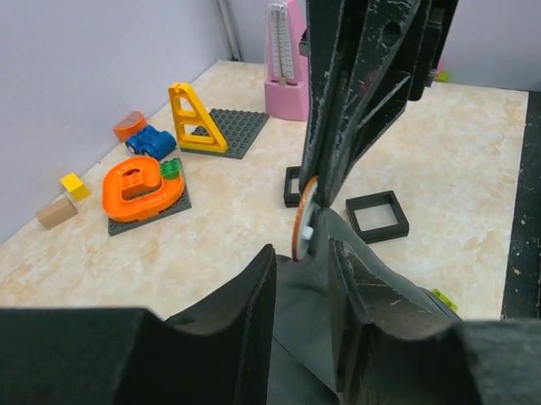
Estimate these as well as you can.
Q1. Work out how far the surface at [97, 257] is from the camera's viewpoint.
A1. roughly 55.6 centimeters

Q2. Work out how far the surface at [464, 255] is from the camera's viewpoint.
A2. roughly 43.0 centimeters

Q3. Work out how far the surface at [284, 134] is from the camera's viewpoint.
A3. roughly 67.5 centimeters

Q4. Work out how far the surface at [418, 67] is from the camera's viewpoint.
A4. roughly 17.6 centimeters

